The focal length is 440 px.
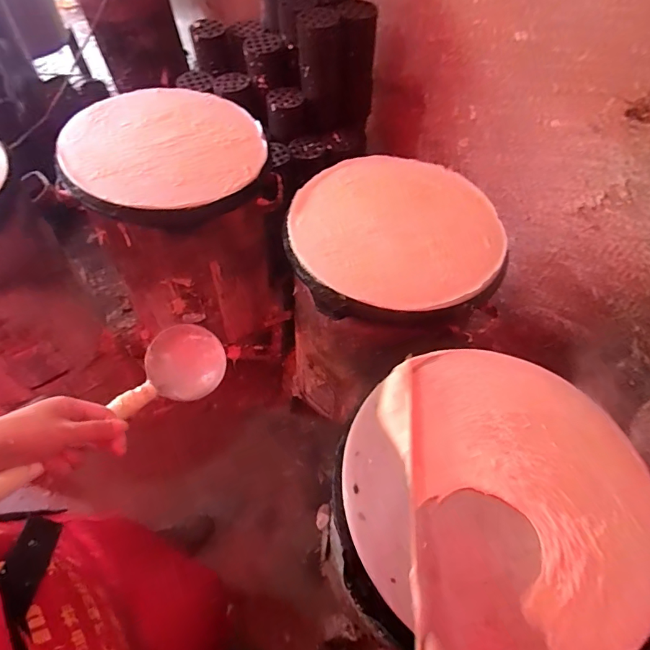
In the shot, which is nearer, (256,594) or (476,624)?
(476,624)

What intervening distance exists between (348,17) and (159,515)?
143.2cm

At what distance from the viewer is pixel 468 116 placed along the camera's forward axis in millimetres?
1205

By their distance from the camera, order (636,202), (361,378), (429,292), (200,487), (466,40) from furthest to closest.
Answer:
(200,487) > (466,40) > (636,202) > (361,378) > (429,292)

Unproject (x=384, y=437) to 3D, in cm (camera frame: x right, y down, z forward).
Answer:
(7.5, 14.2, 54.9)

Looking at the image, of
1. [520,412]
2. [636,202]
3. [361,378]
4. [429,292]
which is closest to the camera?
[520,412]

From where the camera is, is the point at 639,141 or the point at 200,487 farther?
the point at 200,487

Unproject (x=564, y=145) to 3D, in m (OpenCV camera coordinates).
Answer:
(0.566, -0.424, 1.028)

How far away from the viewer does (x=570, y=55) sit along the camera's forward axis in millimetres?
929

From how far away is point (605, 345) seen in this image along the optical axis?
1196 mm

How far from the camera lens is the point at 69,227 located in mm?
1705

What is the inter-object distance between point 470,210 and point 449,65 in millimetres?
615

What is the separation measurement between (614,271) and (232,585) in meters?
1.260

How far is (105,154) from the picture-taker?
81.5 cm

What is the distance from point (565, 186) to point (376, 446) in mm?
892

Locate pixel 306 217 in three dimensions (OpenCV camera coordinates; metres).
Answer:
(-0.033, -0.191, 0.773)

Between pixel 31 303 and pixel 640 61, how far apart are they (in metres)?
1.301

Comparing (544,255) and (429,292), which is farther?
(544,255)

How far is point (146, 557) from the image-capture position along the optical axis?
2.151 ft

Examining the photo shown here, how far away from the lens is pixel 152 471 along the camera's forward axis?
1336mm

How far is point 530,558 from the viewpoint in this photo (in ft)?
1.557

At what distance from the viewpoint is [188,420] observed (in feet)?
4.698

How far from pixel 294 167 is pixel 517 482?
97.0 centimetres
